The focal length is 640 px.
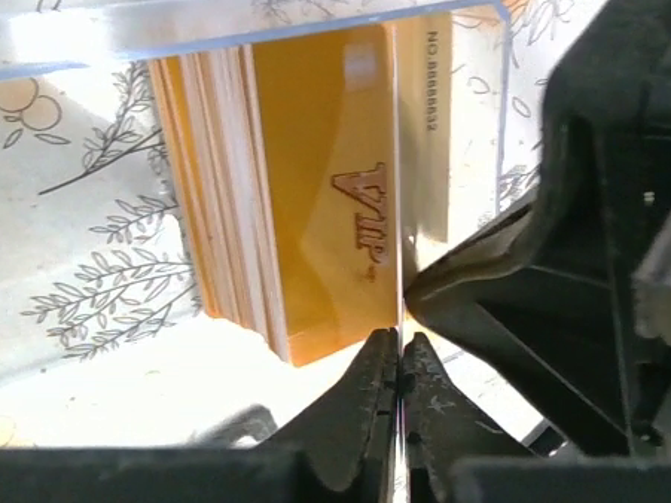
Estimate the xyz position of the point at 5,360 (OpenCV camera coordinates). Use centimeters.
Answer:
(-8.6, 2.9, 17.8)

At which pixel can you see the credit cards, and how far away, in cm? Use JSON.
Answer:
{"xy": [295, 182], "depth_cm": 14.8}

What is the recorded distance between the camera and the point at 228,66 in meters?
0.138

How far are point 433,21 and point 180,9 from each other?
2.41 inches

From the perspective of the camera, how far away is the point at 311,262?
0.522 ft

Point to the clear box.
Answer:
(72, 26)

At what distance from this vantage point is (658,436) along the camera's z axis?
0.295ft

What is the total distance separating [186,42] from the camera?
0.131m

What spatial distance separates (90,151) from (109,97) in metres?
0.014

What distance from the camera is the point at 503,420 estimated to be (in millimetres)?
319

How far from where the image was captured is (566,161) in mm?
76

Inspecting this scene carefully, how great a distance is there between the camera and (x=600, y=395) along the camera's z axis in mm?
123

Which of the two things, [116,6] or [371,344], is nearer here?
[371,344]

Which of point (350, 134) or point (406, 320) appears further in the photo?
point (406, 320)

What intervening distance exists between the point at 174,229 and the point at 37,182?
37 mm

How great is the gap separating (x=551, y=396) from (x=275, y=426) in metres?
0.120

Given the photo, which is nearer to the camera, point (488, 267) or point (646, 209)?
point (646, 209)

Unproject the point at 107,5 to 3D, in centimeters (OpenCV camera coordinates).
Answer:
(-5.3, -5.8, 15.9)

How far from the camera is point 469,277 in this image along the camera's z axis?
0.140 m
